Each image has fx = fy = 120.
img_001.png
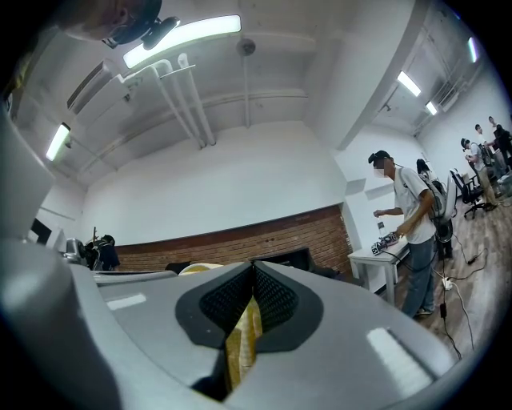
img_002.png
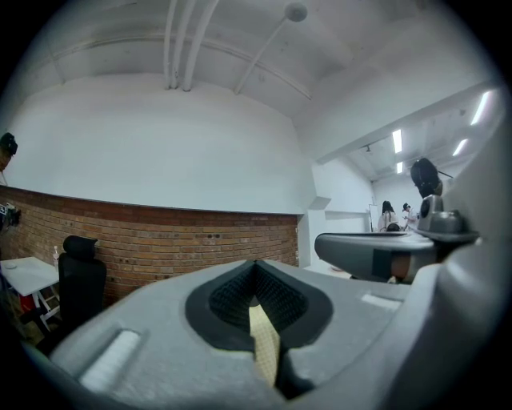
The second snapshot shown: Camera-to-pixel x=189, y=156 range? roughly 0.95 m
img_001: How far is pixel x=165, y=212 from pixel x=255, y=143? roughly 1.67 m
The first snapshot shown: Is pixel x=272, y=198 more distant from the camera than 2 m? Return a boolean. false
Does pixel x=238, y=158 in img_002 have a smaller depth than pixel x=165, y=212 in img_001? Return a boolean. true
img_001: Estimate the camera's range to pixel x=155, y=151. roughly 1.83 m
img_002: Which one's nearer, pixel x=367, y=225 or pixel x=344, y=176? pixel x=344, y=176
